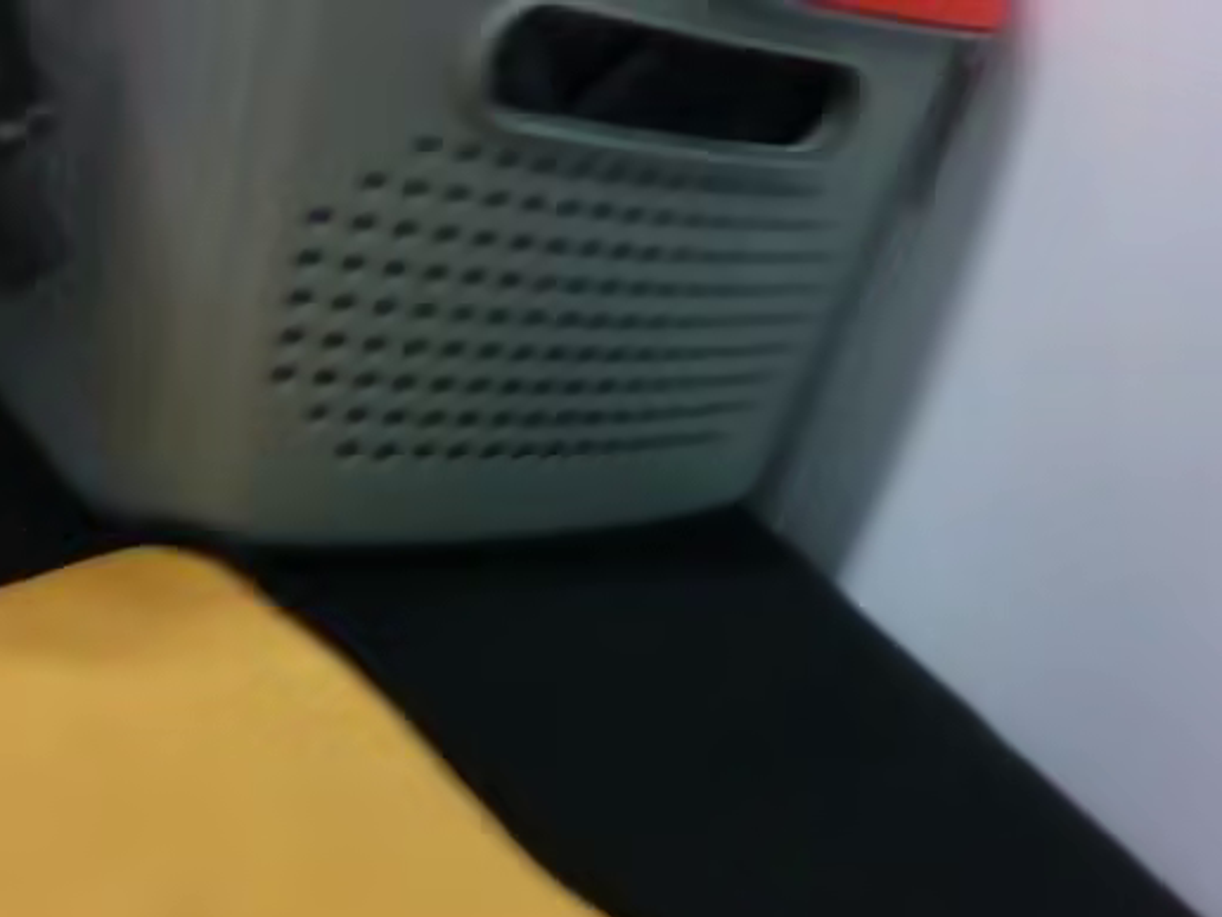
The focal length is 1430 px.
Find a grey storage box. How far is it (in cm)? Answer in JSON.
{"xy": [380, 295], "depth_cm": 34.6}
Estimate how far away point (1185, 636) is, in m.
0.39
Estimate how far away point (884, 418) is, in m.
0.47
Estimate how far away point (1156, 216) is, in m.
0.39
